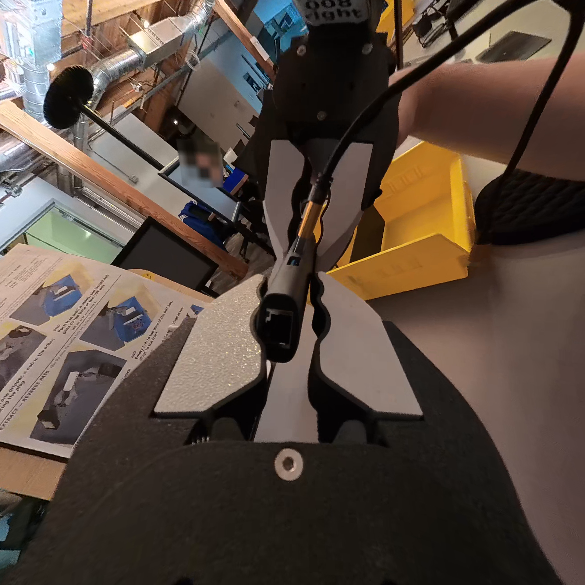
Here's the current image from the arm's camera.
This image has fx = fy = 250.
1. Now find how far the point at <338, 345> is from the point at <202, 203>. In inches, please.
38.4 in
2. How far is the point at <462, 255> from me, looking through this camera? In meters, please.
0.282 m
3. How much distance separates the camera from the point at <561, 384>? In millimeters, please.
208 mm
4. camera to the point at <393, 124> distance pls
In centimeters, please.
14.9 cm
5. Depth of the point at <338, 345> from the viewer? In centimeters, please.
8.3 cm
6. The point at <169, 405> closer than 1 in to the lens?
Nope
